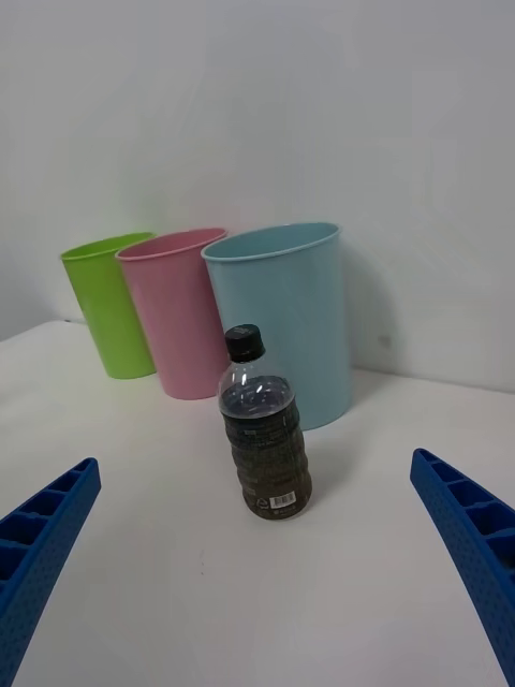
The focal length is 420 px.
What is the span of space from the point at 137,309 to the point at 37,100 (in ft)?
1.732

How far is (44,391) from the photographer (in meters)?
0.759

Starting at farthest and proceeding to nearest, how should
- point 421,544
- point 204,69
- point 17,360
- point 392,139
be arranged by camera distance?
1. point 17,360
2. point 204,69
3. point 392,139
4. point 421,544

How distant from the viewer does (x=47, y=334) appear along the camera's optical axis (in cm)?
106.0

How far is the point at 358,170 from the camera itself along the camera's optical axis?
50.5 centimetres

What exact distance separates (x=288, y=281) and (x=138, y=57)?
1.503 ft

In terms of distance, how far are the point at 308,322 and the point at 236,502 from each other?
0.667 feet

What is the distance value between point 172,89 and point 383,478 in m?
0.596

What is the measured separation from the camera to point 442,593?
0.308 metres

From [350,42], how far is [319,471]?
0.465m

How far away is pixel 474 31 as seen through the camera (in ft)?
1.281

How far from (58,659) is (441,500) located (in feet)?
1.123

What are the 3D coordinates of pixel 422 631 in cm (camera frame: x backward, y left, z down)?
(-28.8, -11.7, 19.7)

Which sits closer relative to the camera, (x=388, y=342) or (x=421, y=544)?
(x=421, y=544)

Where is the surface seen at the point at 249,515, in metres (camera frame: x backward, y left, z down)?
(-0.410, 0.004, 0.165)

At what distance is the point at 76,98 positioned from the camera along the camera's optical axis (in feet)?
2.415

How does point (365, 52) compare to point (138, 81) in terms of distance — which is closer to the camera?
point (365, 52)

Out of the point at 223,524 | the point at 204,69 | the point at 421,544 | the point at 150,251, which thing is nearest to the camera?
the point at 421,544

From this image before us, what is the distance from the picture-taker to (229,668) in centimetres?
28.9

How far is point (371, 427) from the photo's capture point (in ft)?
1.637

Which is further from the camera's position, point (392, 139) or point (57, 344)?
point (57, 344)

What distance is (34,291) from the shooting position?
1.170m

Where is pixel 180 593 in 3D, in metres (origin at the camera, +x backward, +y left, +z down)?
(-0.348, 0.060, 0.205)
